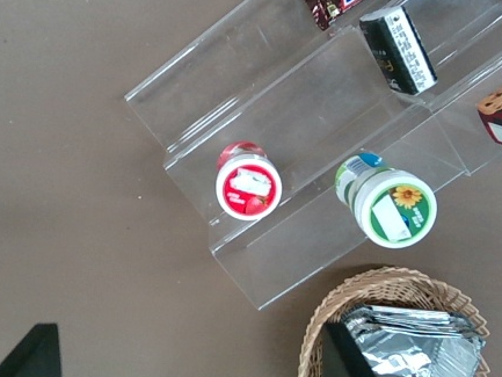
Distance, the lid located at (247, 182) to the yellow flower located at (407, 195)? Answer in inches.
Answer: 4.9
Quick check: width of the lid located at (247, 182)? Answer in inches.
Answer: 2.1
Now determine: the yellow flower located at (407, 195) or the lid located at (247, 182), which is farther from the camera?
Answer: lid
